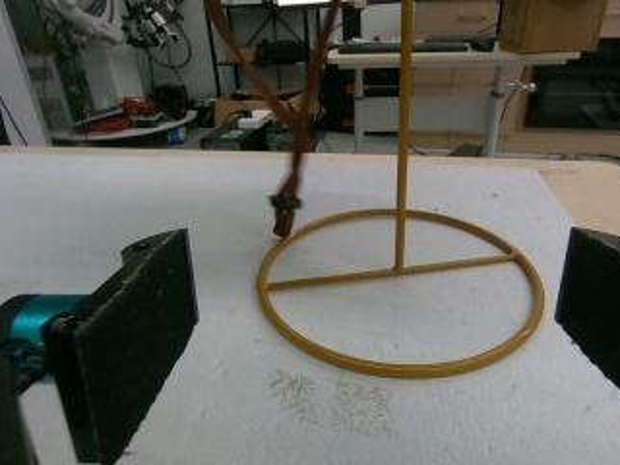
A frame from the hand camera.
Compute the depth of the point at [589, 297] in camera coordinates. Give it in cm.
roughly 9.0 cm
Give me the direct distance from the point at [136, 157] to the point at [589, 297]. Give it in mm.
roughly 484 mm
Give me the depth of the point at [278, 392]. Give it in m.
roughly 0.174 m
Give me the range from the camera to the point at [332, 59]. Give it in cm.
roughly 135.3 cm
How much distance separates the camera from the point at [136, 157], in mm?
roughly 487 mm
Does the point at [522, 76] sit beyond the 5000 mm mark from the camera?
no
